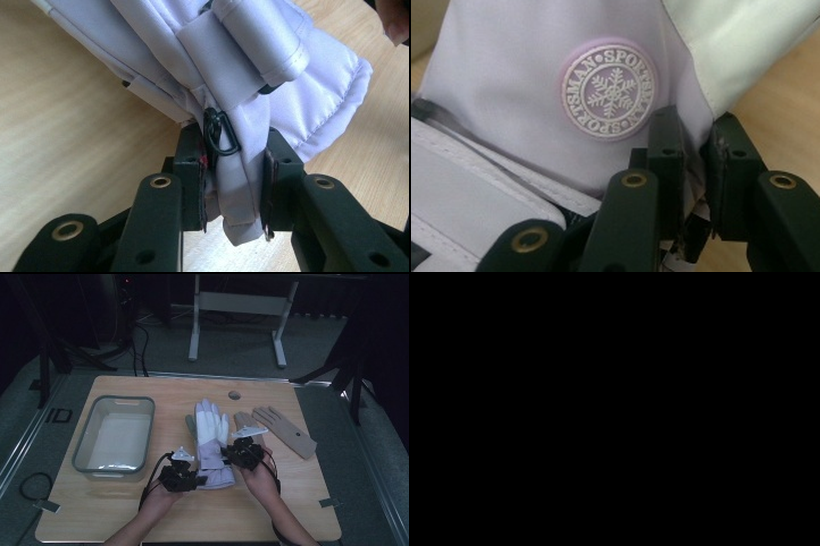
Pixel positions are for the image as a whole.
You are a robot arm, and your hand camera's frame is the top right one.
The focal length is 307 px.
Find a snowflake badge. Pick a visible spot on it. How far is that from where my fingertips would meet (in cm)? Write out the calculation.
Where the fingertips would meet: at (684, 142), depth ≈ 11.2 cm
Snowflake badge: at (608, 99), depth ≈ 8.6 cm
Ahead = object depth - fingertip depth = 8.6 - 11.2 = -2.6 cm
Right of the fingertips ≈ -2.3 cm
Down from the fingertips ≈ -1.4 cm
Distance = sqrt(ahead^2 + right^2 + down^2) = sqrt((-2.6)^2 + (-2.3)^2 + (-1.4)^2) = 3.7 cm
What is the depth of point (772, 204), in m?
0.06
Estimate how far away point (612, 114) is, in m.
0.09
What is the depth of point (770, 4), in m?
0.09
